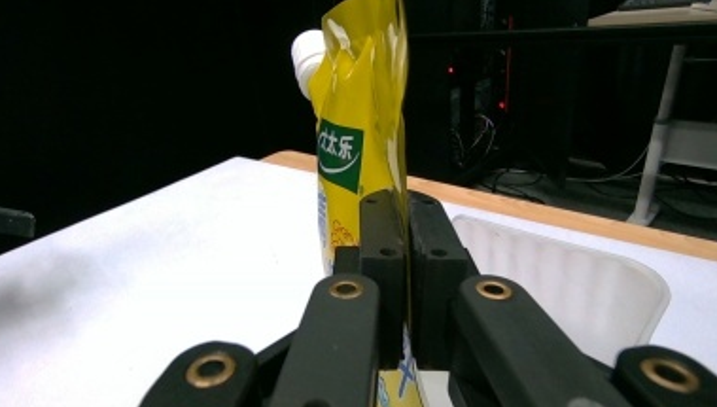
[request] I'm trying to figure out if the point at [34, 42] or the point at [108, 258] is closer to the camera. Which?
[reply] the point at [108, 258]
[request] Is it the point at [31, 385] or the point at [676, 186] that's closer to the camera?
[reply] the point at [31, 385]
[request] Please tell me the depth of the point at [621, 25] as seen from the camera.
[reply] 84.8 cm
[request] What's the distance from my viewpoint to the point at [203, 275]?
[reply] 41.1 cm
[request] i need the depth for the point at [50, 19]
[reply] 100.4 cm
